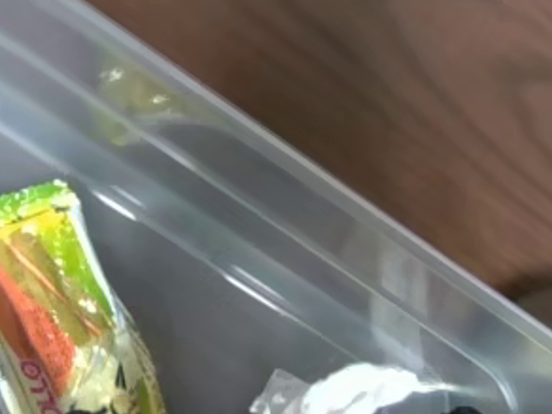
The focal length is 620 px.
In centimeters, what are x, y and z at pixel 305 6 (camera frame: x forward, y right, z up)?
(27.6, 1.3, 8.9)

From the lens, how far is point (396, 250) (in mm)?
257

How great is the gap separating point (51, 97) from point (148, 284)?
7.9cm

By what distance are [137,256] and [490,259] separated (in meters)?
0.154

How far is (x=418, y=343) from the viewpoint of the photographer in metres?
0.224

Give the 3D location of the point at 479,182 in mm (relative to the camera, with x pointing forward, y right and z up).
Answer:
(282, 93, 11)

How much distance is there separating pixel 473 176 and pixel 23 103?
193 millimetres

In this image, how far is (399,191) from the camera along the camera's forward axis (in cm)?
26.8

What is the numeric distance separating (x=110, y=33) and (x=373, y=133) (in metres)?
0.117

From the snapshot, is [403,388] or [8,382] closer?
[8,382]

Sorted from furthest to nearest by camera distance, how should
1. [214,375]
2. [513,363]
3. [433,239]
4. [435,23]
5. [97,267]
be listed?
1. [435,23]
2. [433,239]
3. [214,375]
4. [97,267]
5. [513,363]

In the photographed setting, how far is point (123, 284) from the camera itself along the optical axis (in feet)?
0.722

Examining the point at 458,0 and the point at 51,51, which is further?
the point at 458,0

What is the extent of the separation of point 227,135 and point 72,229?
0.076 m

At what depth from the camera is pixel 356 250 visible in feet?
0.828

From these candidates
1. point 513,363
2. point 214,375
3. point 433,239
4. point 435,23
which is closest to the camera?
point 513,363

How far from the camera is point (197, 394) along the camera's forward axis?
0.718ft

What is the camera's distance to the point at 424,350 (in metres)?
0.220

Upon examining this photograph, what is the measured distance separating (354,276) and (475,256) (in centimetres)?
6.3

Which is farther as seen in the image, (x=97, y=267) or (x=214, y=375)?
(x=214, y=375)

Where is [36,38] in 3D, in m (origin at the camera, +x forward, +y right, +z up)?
(0.233, -0.091, 0.064)

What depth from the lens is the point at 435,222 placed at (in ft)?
0.884

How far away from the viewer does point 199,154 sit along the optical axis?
0.241 metres
